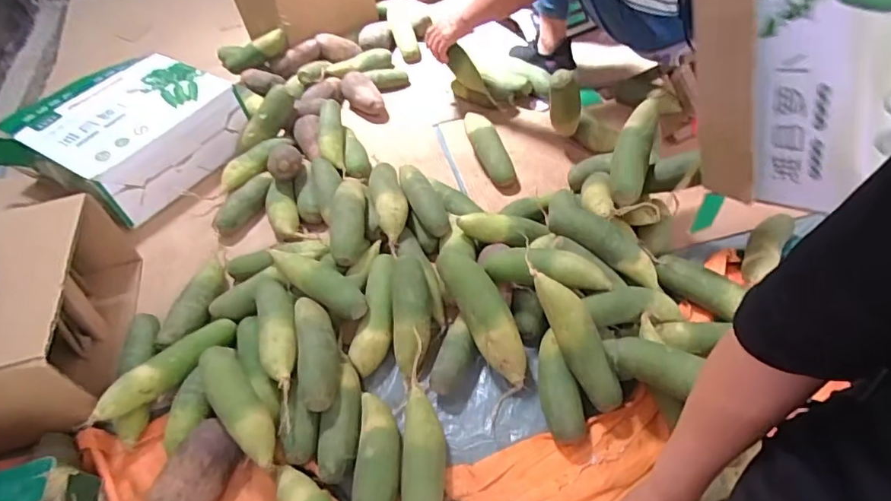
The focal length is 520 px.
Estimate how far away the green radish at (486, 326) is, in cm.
77.0
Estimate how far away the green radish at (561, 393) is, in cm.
75.8
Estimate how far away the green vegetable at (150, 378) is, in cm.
78.5
